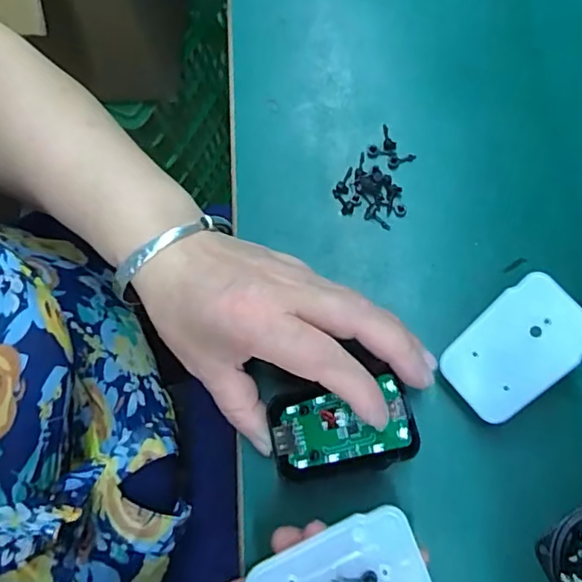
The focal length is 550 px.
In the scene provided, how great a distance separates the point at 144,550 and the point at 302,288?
0.17m

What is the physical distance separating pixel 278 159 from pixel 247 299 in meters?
0.12

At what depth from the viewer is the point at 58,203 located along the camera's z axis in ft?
0.97

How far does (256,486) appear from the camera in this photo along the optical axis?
293mm

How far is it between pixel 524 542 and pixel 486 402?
71mm

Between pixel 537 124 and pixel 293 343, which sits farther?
pixel 537 124

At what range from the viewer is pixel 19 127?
0.29 m

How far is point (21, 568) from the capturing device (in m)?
0.23

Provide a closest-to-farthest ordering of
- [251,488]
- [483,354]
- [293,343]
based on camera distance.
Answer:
1. [293,343]
2. [483,354]
3. [251,488]

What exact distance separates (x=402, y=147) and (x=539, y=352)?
14.4cm

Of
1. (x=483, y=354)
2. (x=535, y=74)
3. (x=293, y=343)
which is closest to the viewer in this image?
(x=293, y=343)

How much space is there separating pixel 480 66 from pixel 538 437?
0.23 metres

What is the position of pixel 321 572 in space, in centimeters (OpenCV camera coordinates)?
(1.3, 11.2, 23.0)

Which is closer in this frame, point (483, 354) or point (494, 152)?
point (483, 354)

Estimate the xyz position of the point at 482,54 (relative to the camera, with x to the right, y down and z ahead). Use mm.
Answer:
(125, -154, 338)

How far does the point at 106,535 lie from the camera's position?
0.30 m

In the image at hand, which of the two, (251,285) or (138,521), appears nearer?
(251,285)

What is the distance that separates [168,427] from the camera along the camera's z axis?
342 millimetres

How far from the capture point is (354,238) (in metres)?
0.31

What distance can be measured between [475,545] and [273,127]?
254 mm

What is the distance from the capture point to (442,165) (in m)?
0.32

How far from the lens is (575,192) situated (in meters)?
0.31

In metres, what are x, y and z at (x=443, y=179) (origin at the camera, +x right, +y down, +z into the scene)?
(0.092, -0.067, 0.318)
